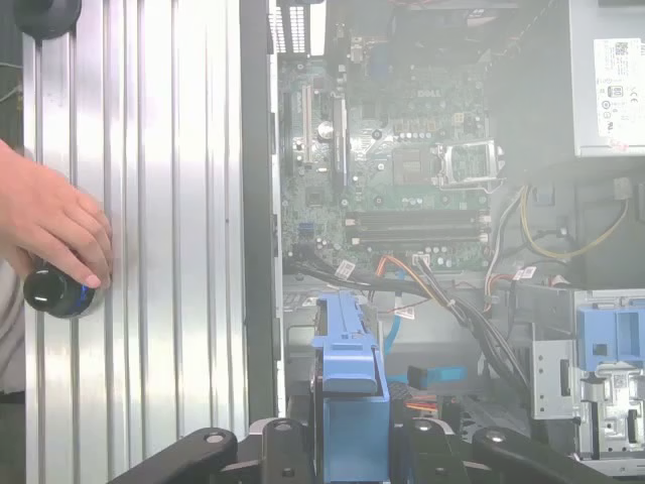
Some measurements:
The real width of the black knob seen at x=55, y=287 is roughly 0.042 m.
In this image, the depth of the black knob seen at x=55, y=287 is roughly 0.408 m.
